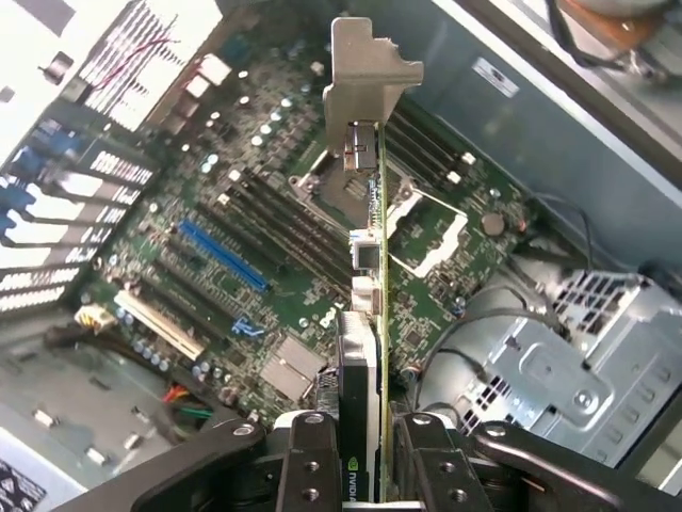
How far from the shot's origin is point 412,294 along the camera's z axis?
14.73 inches

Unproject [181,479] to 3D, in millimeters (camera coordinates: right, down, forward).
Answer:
(-30, 42, 80)

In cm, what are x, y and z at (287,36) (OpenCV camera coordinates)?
(-4.6, -19.5, 36.2)

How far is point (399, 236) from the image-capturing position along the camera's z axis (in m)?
0.372

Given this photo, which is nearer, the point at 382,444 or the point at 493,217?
the point at 382,444

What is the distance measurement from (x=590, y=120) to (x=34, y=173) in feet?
1.057

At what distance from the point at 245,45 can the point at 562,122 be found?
0.866 feet

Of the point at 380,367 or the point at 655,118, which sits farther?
the point at 655,118

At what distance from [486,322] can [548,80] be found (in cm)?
22.8

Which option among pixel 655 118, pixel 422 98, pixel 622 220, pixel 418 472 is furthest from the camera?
pixel 655 118

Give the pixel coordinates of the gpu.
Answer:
[376,256]

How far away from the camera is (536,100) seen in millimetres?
245

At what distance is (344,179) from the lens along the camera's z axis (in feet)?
1.203

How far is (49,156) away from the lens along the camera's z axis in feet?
0.826

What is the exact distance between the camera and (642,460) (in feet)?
0.993

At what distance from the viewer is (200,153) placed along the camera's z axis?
1.194 ft

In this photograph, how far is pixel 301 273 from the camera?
0.370 m

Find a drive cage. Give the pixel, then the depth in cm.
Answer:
(565, 362), 29.9 cm

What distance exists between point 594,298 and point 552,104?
0.604 ft

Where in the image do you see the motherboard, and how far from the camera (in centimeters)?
(256, 213), 36.5 centimeters
